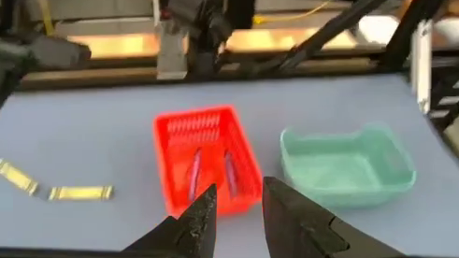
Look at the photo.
Q: Distance, the red tray near (207, 159) to the green tray near (347, 167)? Use centimetres. Round it. Format: JSON
A: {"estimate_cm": 20}
Q: Guess how far the red tray near (207, 159) is from the lens. Use centimetres. Round it. Format: JSON
A: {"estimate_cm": 44}
Q: What's the span of the green tray near (347, 167) along its longest direction? Use centimetres. Round it. Format: JSON
A: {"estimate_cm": 16}
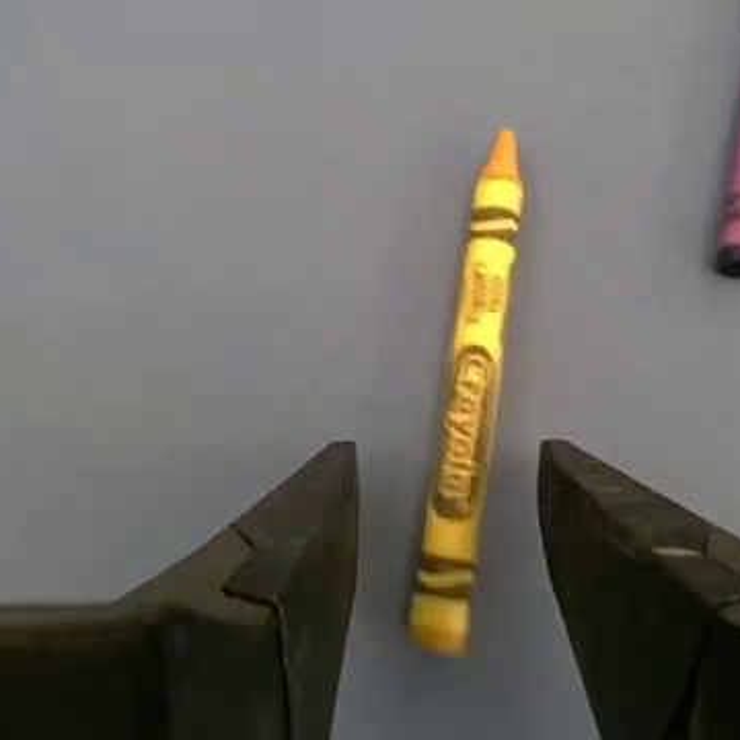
Q: Guess how far the yellow crayon is from the lens. Use centimetres. Round it. Format: JSON
A: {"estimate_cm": 11}
Q: What's the span of the yellow crayon along its longest direction? Use centimetres. Round it. Format: JSON
A: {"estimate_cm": 9}
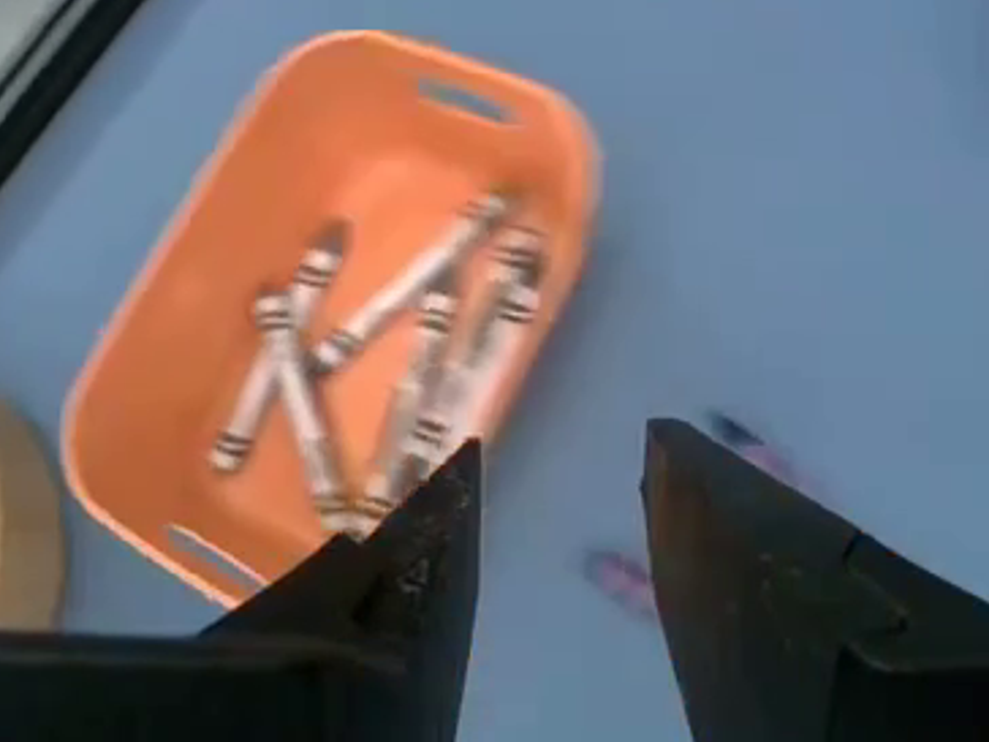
Q: Guess how far the orange tray is from the lens. Use centimetres. Round it. Format: JSON
A: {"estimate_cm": 29}
Q: What's the span of the orange tray along its longest direction? Use centimetres. Round it. Format: JSON
A: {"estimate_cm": 16}
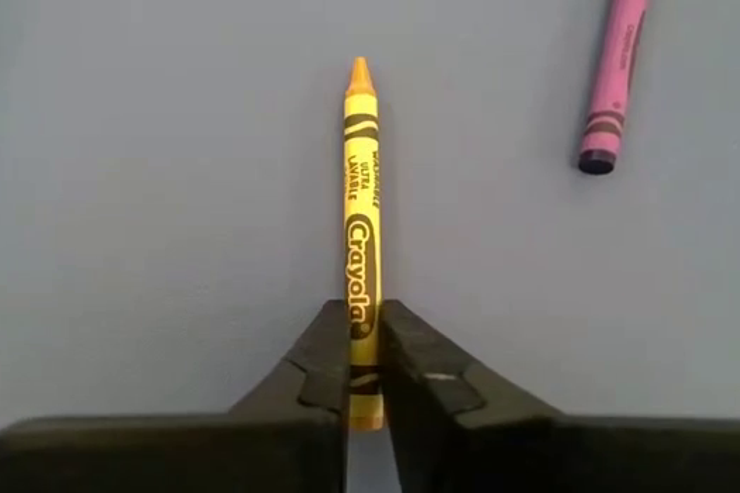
Q: Guess how far the yellow crayon is from the lens. Use centimetres. Round it. Format: JSON
A: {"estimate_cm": 11}
